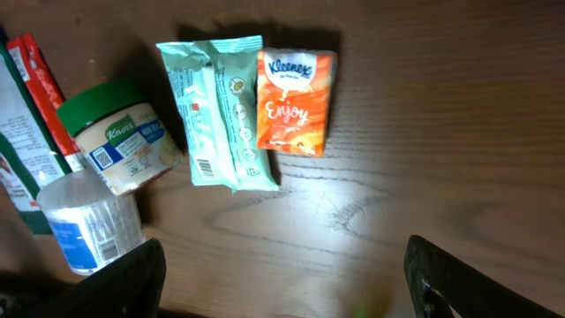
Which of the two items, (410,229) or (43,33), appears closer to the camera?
(410,229)

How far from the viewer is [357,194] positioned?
246 mm

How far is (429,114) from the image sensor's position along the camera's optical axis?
0.205 m

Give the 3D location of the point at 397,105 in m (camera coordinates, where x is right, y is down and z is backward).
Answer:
(0.086, -0.038, -0.209)

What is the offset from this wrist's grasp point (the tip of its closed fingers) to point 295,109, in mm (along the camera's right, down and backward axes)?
(11, -69, -105)

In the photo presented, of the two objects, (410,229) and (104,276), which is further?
(410,229)

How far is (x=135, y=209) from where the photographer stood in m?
0.299

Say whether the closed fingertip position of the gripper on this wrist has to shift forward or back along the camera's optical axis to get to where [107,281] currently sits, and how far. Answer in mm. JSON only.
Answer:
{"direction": "back", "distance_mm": 28}

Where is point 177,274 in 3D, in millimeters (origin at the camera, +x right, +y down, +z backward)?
(-127, 146, -356)

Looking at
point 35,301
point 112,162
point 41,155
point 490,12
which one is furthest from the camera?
point 35,301

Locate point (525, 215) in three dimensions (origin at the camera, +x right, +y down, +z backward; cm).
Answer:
(18.5, 4.4, -21.3)

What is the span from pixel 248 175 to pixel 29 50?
25.4cm

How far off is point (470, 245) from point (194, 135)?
0.244 meters

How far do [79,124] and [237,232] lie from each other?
0.172 m

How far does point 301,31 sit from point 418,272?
0.581 ft

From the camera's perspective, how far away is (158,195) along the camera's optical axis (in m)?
0.312

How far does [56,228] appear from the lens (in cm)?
25.8

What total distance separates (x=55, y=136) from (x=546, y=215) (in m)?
0.450

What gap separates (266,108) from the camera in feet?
0.672

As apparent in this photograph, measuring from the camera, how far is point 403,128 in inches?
8.42

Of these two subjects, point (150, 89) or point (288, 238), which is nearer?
point (150, 89)

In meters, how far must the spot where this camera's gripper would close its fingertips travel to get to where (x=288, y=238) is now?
0.196

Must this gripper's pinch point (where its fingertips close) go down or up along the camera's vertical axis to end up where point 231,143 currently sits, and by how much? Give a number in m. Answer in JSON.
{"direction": "up", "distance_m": 0.046}

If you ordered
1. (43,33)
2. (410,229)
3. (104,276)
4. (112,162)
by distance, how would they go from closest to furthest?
(104,276) → (112,162) → (410,229) → (43,33)

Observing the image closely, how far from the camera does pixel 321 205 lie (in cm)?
26.0

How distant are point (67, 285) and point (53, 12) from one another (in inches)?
15.86

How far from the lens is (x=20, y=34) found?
11.05 inches
